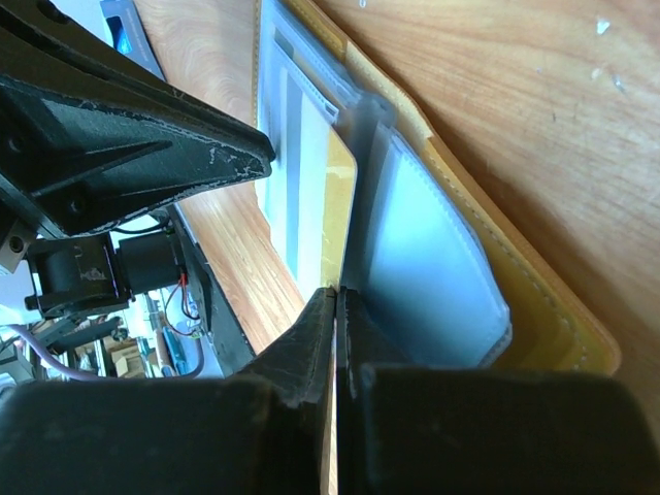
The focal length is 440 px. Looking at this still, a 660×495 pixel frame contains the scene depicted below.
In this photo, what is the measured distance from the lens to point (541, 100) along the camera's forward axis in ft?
0.258

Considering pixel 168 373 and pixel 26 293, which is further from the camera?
pixel 168 373

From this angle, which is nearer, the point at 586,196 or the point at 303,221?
the point at 586,196

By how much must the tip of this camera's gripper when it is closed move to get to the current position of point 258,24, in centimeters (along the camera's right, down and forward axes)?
(-2.5, -10.9, 3.1)

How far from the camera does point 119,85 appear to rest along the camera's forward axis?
141 mm

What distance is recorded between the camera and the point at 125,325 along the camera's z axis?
137.6cm

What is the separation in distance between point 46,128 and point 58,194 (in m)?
0.024

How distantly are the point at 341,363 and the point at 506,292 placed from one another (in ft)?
0.116

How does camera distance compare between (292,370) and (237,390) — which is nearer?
(237,390)

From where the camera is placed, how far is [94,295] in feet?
1.382

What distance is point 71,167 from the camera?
151 millimetres

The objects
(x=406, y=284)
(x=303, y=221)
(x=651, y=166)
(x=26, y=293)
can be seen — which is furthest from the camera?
(x=26, y=293)

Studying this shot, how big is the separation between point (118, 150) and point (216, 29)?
0.119 m

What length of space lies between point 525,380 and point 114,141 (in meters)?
0.152

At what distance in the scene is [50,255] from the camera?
41.2cm

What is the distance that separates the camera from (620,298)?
75mm

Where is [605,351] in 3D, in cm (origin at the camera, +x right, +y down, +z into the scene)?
(4.7, 1.7, 7.4)

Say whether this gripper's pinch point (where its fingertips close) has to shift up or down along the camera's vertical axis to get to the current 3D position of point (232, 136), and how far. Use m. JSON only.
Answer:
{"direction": "up", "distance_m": 0.055}

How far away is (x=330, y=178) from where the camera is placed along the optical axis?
12.2cm

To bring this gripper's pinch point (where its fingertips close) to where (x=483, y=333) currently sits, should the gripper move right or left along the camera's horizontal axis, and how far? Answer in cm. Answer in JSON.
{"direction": "right", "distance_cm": 3.5}

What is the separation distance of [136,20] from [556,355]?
48.0cm

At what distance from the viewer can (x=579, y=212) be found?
0.078 m

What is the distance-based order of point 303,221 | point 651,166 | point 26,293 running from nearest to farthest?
point 651,166 < point 303,221 < point 26,293

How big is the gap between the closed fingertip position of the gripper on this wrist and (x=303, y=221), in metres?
0.027

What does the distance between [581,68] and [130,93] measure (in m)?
0.125

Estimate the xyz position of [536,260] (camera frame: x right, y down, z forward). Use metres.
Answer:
(0.039, 0.002, 0.083)

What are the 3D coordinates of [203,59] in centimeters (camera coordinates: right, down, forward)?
(-7.7, -11.5, 26.8)
